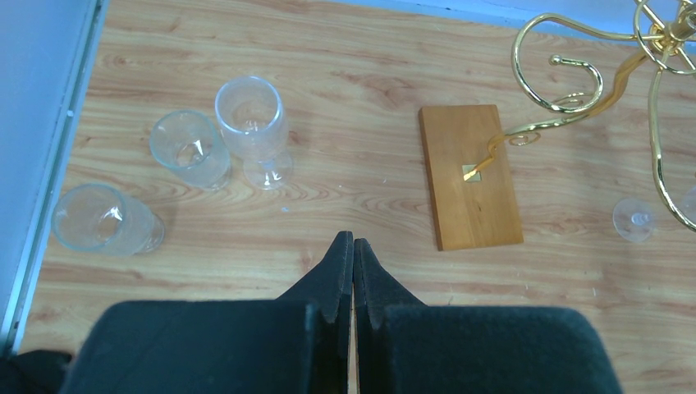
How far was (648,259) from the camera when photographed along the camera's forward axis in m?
0.532

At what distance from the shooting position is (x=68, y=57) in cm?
50.6

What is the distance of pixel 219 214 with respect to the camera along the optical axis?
46.8 centimetres

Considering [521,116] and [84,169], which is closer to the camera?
[84,169]

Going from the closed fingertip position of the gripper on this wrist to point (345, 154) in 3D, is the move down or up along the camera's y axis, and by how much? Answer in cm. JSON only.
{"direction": "up", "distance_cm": 8.4}

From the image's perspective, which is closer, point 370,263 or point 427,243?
point 370,263

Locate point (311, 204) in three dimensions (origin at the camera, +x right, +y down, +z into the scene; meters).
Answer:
(-0.059, 0.006, 0.486)

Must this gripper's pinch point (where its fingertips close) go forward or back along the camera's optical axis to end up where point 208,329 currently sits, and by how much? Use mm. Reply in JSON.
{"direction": "back", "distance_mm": 117}

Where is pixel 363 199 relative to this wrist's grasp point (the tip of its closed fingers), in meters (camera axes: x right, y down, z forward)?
(0.013, -0.021, 0.348)

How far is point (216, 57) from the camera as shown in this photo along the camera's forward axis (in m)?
0.518

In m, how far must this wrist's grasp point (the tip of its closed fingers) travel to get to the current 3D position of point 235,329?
0.118

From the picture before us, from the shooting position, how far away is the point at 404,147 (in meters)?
0.523

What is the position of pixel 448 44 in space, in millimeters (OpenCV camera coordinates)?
(154, -254, 575)

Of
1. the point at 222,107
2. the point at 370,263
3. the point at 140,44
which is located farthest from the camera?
the point at 140,44

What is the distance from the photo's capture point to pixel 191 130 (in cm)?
41.1

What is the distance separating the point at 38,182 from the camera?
46.7 centimetres

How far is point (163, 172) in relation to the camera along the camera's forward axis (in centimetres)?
47.0

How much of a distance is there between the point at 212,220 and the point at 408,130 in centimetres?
30.5

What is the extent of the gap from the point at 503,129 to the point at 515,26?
20.0 cm

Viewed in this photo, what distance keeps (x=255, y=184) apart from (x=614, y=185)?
21.65 inches

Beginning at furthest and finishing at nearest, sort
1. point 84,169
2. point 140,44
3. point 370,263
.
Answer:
point 140,44 > point 84,169 > point 370,263

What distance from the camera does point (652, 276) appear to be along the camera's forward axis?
0.526m

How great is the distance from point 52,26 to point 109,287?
0.369 m

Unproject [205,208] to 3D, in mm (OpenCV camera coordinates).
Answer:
(-197, 10, 468)

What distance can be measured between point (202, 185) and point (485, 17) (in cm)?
53.5

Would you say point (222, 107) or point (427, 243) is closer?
point (222, 107)

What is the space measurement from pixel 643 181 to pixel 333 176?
1.635 ft
